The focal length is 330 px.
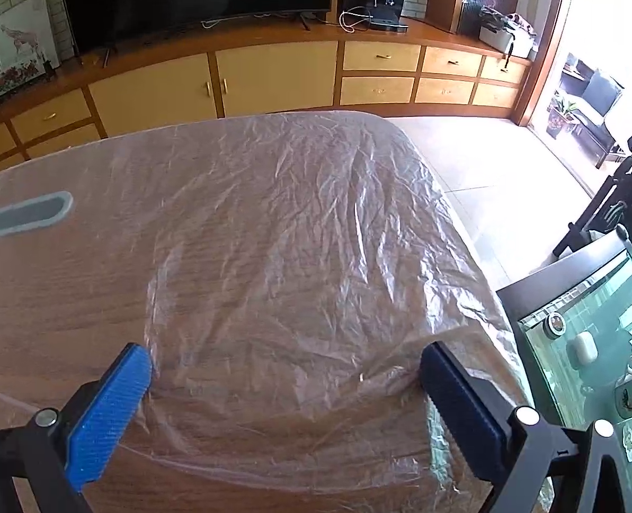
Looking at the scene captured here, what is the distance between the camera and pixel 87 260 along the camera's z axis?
146 mm

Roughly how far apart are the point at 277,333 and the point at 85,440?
0.088 meters

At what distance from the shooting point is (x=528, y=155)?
164.9 centimetres

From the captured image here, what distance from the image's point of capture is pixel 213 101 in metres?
1.315

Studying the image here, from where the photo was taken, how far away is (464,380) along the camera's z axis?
0.290ft

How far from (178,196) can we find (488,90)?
218.9cm

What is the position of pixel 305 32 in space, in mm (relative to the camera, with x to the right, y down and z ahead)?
(-26, -997, 1204)

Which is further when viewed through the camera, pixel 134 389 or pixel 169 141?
pixel 169 141

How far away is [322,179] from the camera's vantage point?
0.190 m

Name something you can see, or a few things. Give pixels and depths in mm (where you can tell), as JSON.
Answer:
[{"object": "glass side table", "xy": [601, 342]}, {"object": "long cabinet", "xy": [272, 72], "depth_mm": 1293}, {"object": "clear plastic sheet", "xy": [294, 247]}]

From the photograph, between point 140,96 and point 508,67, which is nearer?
point 140,96

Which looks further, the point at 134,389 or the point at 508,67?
the point at 508,67

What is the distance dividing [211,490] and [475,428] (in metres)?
0.093

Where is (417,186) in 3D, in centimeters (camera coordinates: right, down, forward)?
(6.3, -4.3, 19.3)

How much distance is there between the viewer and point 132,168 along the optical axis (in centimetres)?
19.0

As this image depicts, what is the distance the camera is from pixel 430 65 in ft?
4.832

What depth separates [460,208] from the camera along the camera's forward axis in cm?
130.1

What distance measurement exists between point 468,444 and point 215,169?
0.191 meters
